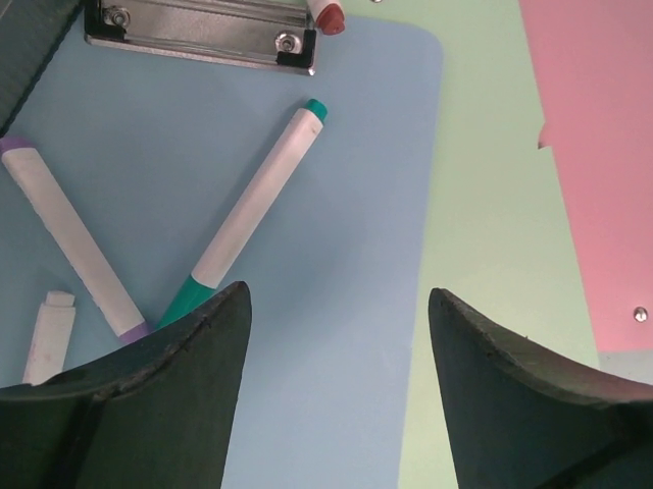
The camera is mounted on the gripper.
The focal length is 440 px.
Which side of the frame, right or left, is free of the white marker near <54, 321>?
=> Right.
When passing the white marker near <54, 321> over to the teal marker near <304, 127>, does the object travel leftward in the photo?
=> No.
